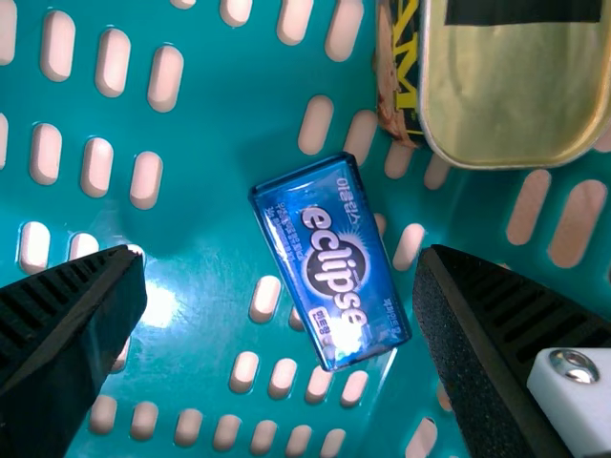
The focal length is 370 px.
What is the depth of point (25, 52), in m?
0.124
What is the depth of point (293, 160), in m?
0.145
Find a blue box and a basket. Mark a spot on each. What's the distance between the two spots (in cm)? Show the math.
Blue box: at (315, 217), depth ~ 13.0 cm
Basket: at (177, 398), depth ~ 16.9 cm
Gap in the image plane ~ 10.3 cm
Depth gap = 16.9 - 13.0 = 3.9 cm
Distance = sqrt(gap in the image plane**2 + depth gap**2) = sqrt(10.3**2 + 3.9**2) = 11.0 cm
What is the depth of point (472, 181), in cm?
15.2
